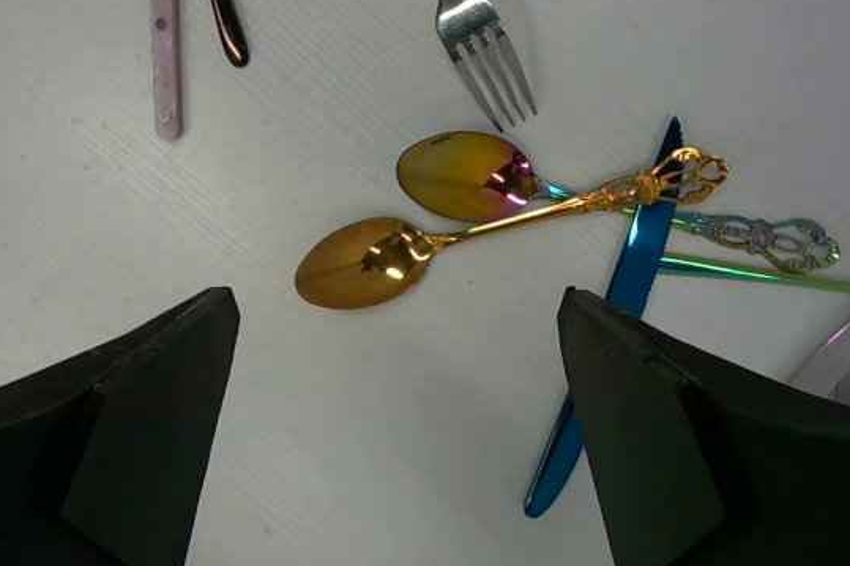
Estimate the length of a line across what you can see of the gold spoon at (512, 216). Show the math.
Real size ≈ 20.0 cm
Opposite edges: (295, 285), (708, 154)
Apparent size = √((708 - 295)² + (285 - 154)²) = 433 px
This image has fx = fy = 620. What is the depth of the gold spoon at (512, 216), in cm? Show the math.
Depth = focal length × real size / apparent size = 620 × 20.0 / 433 = 28.6 cm
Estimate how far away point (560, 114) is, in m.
0.29
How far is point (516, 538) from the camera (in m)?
0.34
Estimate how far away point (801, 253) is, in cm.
28.3
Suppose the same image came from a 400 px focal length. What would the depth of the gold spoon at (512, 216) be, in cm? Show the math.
Depth = focal length × real size / apparent size = 400 × 20.0 / 433 = 18.5 cm
